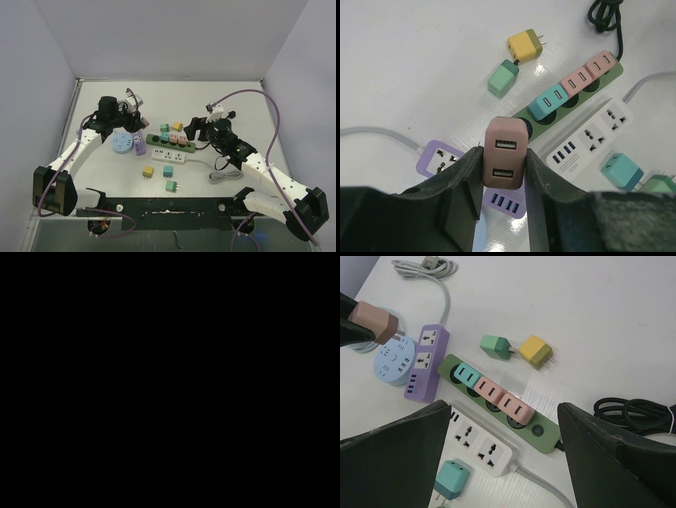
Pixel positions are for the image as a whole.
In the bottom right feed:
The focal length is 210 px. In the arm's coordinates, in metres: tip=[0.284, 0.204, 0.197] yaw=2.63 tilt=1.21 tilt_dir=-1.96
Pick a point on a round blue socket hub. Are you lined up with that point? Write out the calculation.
Round blue socket hub: pixel (390, 358)
Where the gripper would land if it went straight down: (539, 427)
Offset right in the picture ≈ -0.307 m
Offset up in the picture ≈ 0.151 m
Picture right, in the arm's axes = (cos(yaw), sin(yaw)) = (cos(2.63), sin(2.63)) = (-0.872, 0.490)
Picture up, in the arm's axes = (-sin(yaw), cos(yaw)) = (-0.490, -0.872)
Move = offset right × picture right + offset up × picture up = -0.307 × (-0.872, 0.490) + 0.151 × (-0.490, -0.872) = (0.194, -0.282) m
New position = tip + move = (0.284, 0.204) + (0.194, -0.282) = (0.478, -0.078) m
Distance to move = √(0.194² + (-0.282)²) = 0.342 m
Lined up (within 0.02 m)? 0.342 ≥ 0.02, so no
